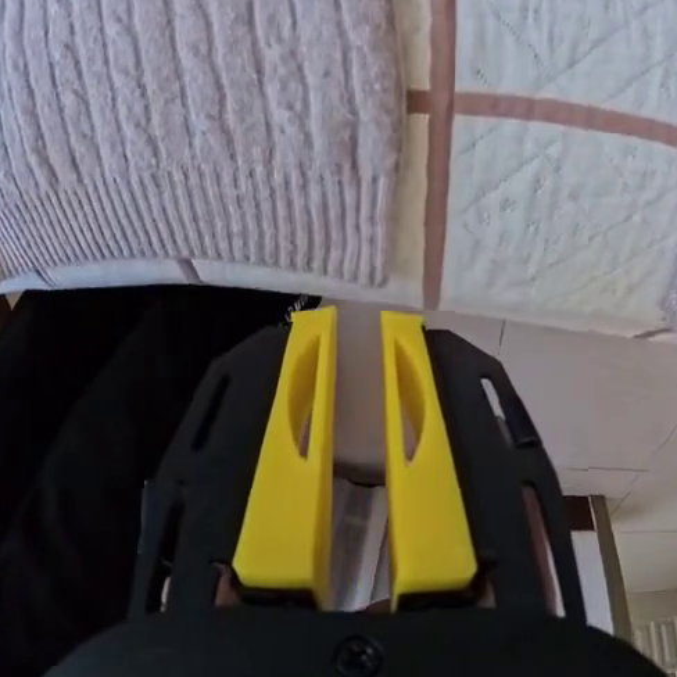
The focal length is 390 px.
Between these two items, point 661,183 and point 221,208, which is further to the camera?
point 221,208

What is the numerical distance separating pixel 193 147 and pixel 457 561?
0.714 ft

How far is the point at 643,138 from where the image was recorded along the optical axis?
13.7 cm

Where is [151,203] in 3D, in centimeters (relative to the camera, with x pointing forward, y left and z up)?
(21.4, 11.2, 8.2)

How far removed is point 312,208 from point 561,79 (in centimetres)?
13.7

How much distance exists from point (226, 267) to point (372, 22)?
0.530ft

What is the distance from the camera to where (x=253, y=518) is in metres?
0.067

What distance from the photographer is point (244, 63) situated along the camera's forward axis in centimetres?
15.8

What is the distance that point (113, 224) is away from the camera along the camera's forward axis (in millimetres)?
231

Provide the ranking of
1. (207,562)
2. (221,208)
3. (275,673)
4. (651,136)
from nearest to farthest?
(275,673)
(207,562)
(651,136)
(221,208)

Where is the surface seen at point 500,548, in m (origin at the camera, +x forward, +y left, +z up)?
(0.059, -0.028, -0.037)

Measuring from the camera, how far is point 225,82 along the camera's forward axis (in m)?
0.165

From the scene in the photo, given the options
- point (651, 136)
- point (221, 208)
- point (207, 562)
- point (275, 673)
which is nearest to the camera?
point (275, 673)

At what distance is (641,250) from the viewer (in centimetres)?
16.8

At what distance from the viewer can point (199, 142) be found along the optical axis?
18.8cm

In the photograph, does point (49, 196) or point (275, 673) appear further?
point (49, 196)

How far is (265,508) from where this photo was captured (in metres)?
0.068

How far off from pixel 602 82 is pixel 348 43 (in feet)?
0.378

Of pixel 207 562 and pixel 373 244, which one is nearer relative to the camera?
pixel 207 562

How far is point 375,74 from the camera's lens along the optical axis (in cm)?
15.1

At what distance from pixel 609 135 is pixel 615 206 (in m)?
0.037

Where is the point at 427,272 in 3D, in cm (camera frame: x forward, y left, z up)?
(21.4, -5.0, 3.8)

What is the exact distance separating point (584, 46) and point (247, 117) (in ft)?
0.528
